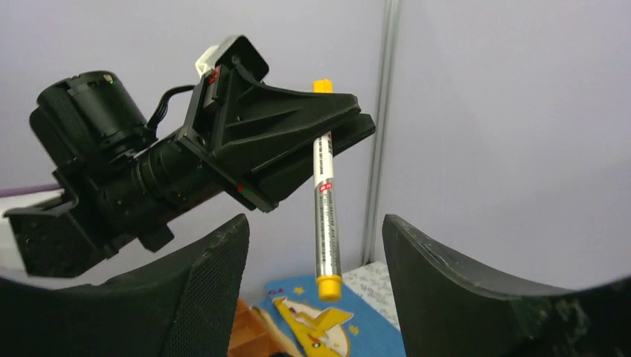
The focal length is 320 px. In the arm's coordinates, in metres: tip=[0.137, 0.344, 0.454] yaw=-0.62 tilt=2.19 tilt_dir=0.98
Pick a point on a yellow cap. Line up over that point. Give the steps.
Yellow cap: pixel (330, 282)
Spot straight below the gripper: (316, 221)
Error right in the picture: about 0.006 m
Error up in the picture: about -0.030 m
Picture right, in the arm's axes = (cos(yaw), sin(yaw)) = (cos(-0.62), sin(-0.62)) = (0.814, -0.581)
Picture up, in the arm's axes = (-sin(yaw), cos(yaw)) = (0.581, 0.814)
Move = error right * picture right + error up * picture up = 0.006 * (0.814, -0.581) + (-0.030) * (0.581, 0.814) = (-0.013, -0.028) m
Goal = tip + move = (0.137, 0.344) + (-0.013, -0.028) = (0.124, 0.316) m
Distance to move = sqrt((-0.013)^2 + (-0.028)^2) = 0.031 m
Lined up before moving (within 0.02 m)? 0.031 >= 0.02, so no
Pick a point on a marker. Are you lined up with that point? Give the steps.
Marker: pixel (327, 249)
Spot straight below the gripper: (316, 221)
Error right in the picture: about 0.004 m
Error up in the picture: about -0.019 m
Picture right, in the arm's axes = (cos(yaw), sin(yaw)) = (cos(-0.62), sin(-0.62)) = (0.814, -0.581)
Picture up, in the arm's axes = (-sin(yaw), cos(yaw)) = (0.581, 0.814)
Move = error right * picture right + error up * picture up = 0.004 * (0.814, -0.581) + (-0.019) * (0.581, 0.814) = (-0.008, -0.018) m
Goal = tip + move = (0.137, 0.344) + (-0.008, -0.018) = (0.129, 0.326) m
Distance to move = sqrt((-0.008)^2 + (-0.018)^2) = 0.01970 m
Lined up (within 0.02 m)? 0.01970 < 0.02, so yes
